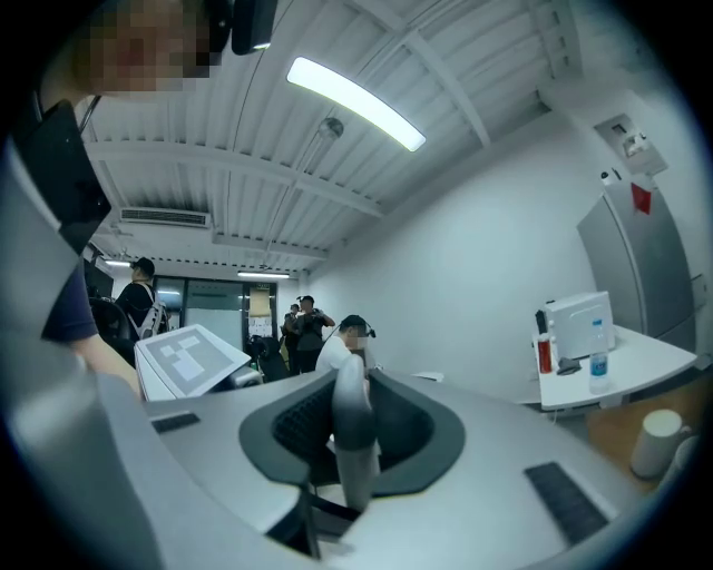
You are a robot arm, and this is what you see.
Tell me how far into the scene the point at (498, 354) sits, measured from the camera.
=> about 120.1 centimeters
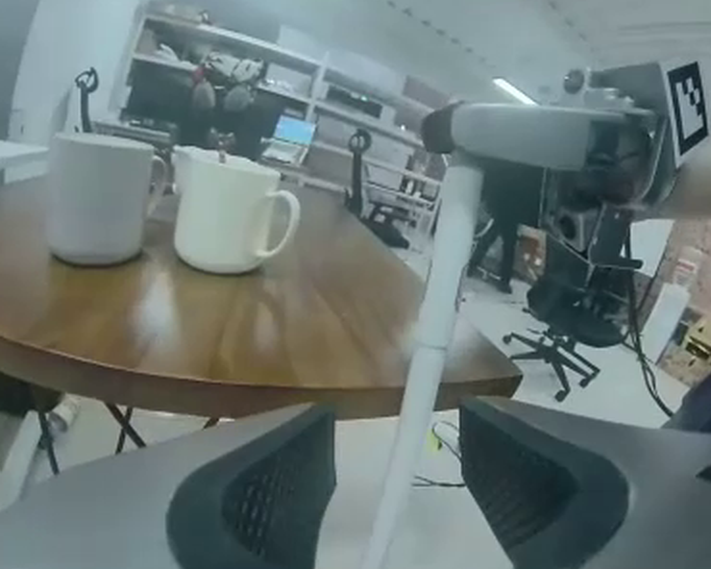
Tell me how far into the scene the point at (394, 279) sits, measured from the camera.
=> about 36.1 centimeters
